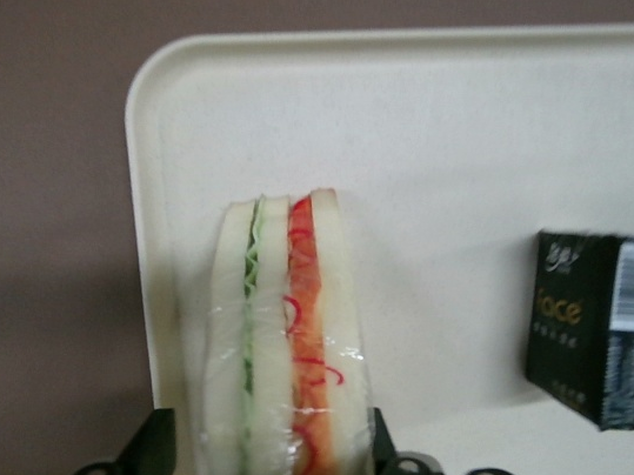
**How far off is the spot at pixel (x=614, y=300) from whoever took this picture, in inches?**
6.2 inches

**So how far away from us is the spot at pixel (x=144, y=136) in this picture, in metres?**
0.199 metres

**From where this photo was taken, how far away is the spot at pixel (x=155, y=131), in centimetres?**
19.9 centimetres

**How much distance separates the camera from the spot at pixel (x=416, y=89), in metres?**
0.207 metres

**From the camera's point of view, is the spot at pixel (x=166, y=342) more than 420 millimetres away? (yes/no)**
no

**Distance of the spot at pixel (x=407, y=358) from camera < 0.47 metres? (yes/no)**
yes

